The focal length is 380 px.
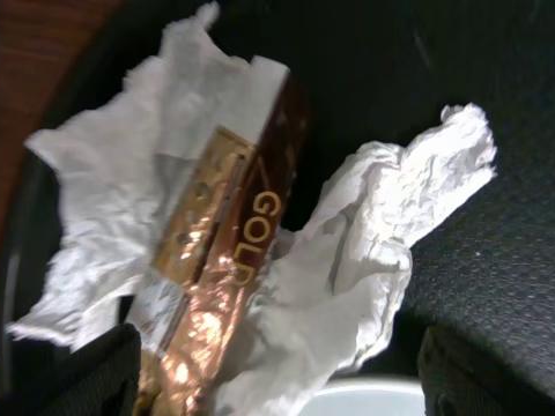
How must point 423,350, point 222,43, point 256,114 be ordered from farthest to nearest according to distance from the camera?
point 222,43 > point 256,114 > point 423,350

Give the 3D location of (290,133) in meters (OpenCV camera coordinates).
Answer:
(0.004, -0.025, 0.125)

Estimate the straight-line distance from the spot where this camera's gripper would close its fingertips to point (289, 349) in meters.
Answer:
0.03

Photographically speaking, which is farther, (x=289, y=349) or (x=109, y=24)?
(x=109, y=24)

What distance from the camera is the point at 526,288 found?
0.13 metres

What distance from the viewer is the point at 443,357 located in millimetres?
81

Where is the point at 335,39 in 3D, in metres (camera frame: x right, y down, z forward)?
(0.022, -0.063, 0.139)

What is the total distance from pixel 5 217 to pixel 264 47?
14.5cm

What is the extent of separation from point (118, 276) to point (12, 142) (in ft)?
0.29

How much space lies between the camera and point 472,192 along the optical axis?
13.4cm

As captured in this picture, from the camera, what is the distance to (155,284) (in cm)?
13.6

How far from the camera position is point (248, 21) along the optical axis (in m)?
0.14

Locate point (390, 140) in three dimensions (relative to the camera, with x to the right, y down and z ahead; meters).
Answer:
(0.041, -0.025, 0.138)

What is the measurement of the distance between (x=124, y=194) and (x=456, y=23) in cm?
13.2

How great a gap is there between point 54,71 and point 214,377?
0.15m

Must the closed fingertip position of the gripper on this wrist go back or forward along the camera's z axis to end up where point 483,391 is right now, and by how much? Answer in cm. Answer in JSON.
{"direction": "back", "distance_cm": 2.9}

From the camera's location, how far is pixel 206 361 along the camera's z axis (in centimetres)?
13.0

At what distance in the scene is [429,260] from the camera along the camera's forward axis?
13.8cm

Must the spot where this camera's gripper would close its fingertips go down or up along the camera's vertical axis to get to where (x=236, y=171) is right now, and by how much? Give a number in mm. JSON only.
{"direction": "up", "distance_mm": 46}

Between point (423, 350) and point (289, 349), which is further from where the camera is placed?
point (289, 349)

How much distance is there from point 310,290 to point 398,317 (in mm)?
43

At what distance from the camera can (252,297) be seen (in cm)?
12.5

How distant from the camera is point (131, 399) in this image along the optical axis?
0.09 m

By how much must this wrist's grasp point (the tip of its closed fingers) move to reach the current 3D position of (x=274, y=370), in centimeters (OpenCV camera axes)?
(-0.1, 2.0, 3.1)

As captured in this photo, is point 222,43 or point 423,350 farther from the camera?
point 222,43

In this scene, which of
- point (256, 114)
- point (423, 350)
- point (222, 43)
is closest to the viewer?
point (423, 350)

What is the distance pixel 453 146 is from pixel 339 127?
0.134ft
